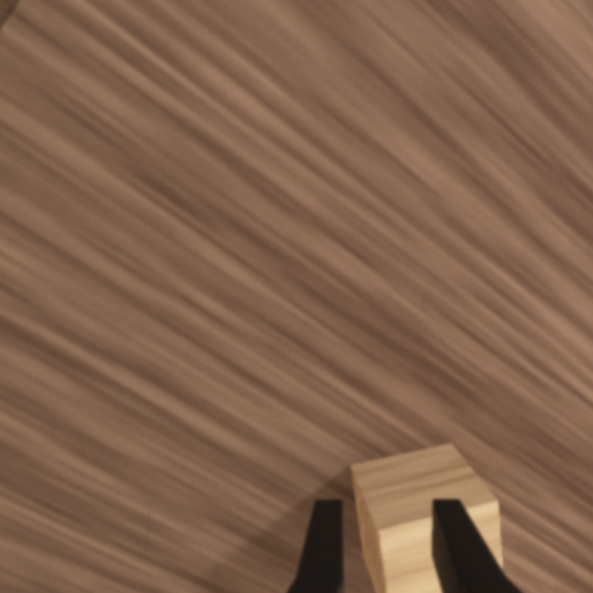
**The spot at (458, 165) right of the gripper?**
yes

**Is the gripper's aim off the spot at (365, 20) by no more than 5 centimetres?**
no

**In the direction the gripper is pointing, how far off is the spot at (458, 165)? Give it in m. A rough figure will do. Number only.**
0.05

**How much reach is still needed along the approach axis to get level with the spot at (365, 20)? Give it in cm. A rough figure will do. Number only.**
4

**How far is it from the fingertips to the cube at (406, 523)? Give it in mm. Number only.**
29

